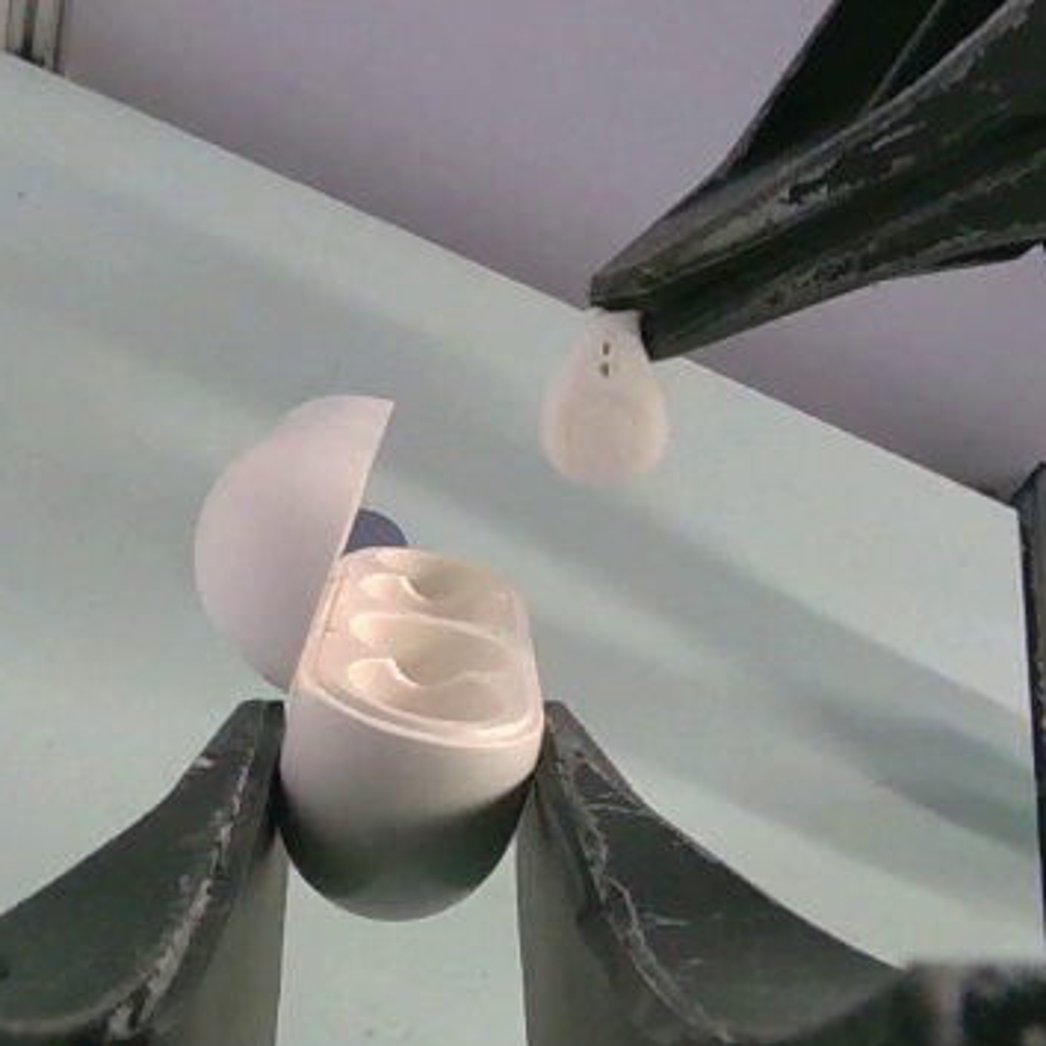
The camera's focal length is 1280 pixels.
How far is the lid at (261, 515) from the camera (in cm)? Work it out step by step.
True size ~ 1.4 cm
Endpoints: (207, 494), (341, 547)
Size in pixels = sqrt((341 - 207)**2 + (547 - 494)**2) = 144 px
Distance from the camera = focal length * true size / size in pixels = 1280 * 1.4 / 144 = 12.4 cm
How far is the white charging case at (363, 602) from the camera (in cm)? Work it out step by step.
True size ~ 5.2 cm
Endpoints: (296, 410), (465, 893)
Size in pixels = sqrt((465 - 296)**2 + (893 - 410)**2) = 512 px
Distance from the camera = focal length * true size / size in pixels = 1280 * 5.2 / 512 = 13.0 cm
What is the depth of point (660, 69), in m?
0.755
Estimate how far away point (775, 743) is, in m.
0.577
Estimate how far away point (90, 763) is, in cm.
46.0
